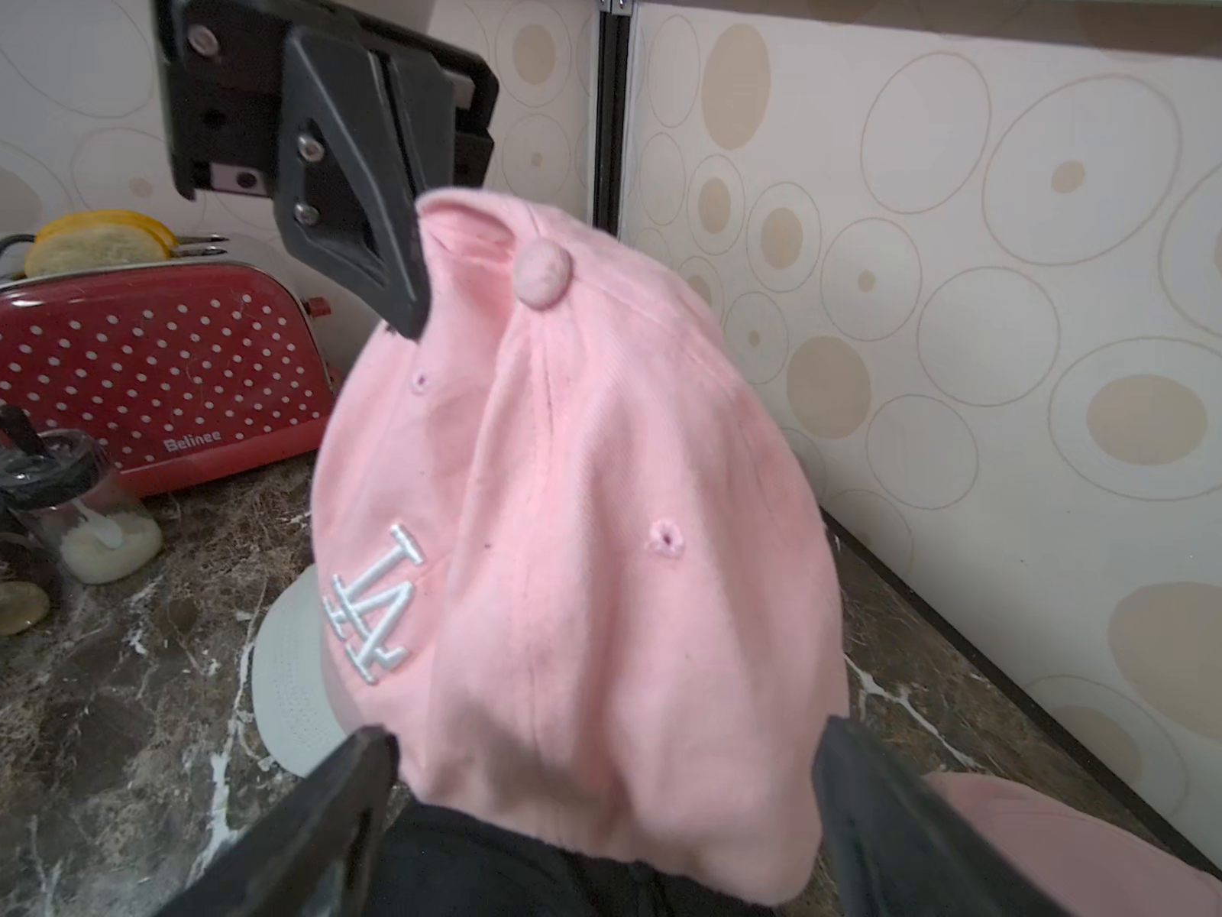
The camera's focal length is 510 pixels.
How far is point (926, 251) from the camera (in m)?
0.43
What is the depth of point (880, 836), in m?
0.08
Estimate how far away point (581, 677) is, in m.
0.10
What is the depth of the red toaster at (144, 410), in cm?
42.5
